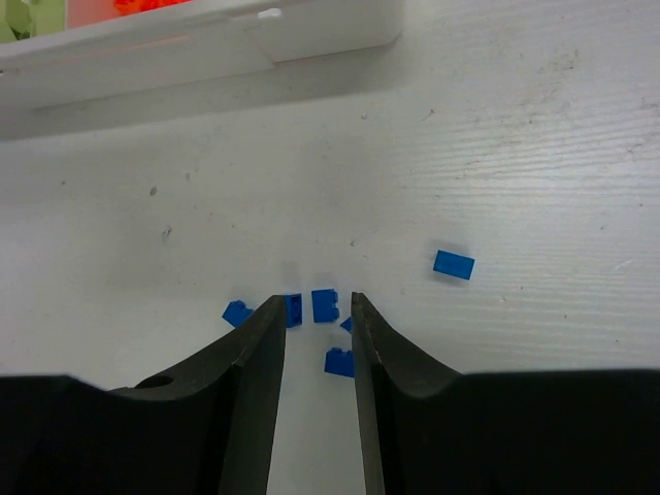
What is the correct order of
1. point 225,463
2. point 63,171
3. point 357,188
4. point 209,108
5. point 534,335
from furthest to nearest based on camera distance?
point 63,171 > point 209,108 > point 357,188 > point 534,335 > point 225,463

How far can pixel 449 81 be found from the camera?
0.629 ft

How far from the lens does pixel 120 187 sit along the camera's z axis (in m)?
0.244

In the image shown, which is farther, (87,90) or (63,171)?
(63,171)

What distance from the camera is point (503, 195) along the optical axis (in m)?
0.183

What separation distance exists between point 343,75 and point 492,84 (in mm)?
72

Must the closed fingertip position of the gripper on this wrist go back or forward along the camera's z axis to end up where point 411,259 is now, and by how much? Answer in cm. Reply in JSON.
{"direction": "forward", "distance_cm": 4.4}

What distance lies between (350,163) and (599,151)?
110mm

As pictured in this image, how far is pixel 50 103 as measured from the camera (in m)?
0.253

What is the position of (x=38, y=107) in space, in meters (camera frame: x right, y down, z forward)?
(-0.192, -0.093, 0.263)

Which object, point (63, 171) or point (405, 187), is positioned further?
point (63, 171)

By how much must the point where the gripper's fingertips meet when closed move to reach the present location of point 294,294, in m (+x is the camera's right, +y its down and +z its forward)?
(-0.014, 0.003, 0.057)

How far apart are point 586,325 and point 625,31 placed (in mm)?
126

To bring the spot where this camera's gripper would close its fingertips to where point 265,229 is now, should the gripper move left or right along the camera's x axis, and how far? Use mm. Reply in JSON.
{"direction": "left", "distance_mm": 30}

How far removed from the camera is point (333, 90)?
208mm

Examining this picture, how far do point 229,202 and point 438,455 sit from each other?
0.198m

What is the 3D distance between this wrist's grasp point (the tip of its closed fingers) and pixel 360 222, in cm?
6.4

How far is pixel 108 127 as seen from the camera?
0.816 feet

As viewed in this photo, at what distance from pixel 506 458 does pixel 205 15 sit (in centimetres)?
18.0

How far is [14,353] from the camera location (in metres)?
0.263

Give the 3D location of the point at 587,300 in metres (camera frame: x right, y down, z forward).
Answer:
(0.108, 0.021, 0.171)

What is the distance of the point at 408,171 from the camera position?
19.5 centimetres

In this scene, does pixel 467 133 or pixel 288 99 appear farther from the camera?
pixel 288 99

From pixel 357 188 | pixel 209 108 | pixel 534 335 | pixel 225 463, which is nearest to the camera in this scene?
pixel 225 463

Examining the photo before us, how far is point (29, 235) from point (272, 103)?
0.610 ft

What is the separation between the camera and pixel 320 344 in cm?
20.4

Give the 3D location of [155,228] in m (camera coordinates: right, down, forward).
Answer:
(-0.103, -0.013, 0.235)
